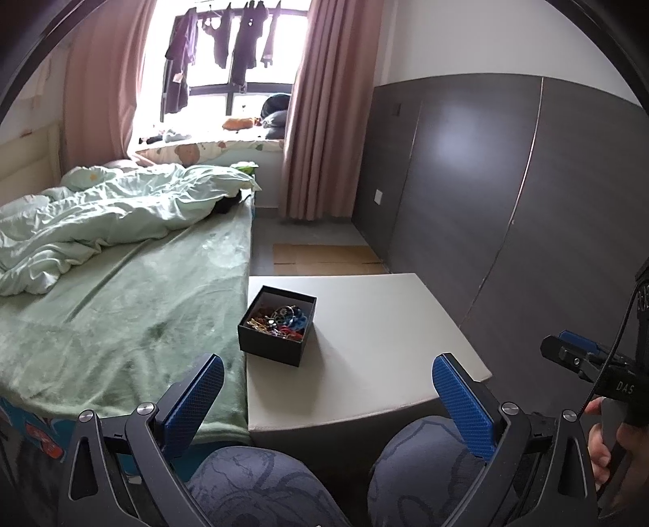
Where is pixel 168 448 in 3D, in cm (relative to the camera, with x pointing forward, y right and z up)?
(5.4, -5.0, -5.3)

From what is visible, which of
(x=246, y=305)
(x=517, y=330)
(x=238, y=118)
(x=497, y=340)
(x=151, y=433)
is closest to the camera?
(x=151, y=433)

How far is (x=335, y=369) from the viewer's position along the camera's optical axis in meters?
0.389

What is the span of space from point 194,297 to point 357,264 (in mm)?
1179

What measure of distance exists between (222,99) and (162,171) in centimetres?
164.5

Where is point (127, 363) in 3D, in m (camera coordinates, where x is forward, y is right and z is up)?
(0.304, -0.334, -0.137)

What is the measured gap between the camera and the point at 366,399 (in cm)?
34.5

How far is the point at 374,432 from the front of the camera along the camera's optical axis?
369 mm

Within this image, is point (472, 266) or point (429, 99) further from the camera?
point (429, 99)

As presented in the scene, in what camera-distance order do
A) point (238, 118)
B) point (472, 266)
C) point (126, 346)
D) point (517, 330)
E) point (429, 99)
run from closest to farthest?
1. point (126, 346)
2. point (517, 330)
3. point (472, 266)
4. point (429, 99)
5. point (238, 118)

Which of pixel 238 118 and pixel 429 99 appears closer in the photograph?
pixel 429 99

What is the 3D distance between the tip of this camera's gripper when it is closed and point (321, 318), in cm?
35.7

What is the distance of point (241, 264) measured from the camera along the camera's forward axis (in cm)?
62.2

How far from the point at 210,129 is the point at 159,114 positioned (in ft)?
2.578

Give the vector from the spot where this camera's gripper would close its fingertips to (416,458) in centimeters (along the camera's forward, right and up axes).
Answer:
(7.9, 9.8, -15.7)

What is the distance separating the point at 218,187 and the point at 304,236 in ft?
3.120

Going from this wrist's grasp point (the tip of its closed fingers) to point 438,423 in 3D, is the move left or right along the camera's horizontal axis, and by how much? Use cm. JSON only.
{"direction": "right", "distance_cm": 13.9}

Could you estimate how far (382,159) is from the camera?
148.5 centimetres

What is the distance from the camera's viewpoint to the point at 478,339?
0.803 m

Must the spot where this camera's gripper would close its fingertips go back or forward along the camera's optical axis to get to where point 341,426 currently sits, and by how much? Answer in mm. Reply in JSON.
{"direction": "forward", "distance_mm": 183}

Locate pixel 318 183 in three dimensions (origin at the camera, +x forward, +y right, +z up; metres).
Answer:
(1.733, -0.060, 0.725)

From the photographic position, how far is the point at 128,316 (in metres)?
0.386

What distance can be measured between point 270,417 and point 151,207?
74.0cm

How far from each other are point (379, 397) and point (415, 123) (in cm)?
132.0

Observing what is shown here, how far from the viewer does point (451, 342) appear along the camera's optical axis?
0.460 m

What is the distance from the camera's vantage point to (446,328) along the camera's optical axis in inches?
19.47

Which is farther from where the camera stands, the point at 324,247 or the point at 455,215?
the point at 324,247
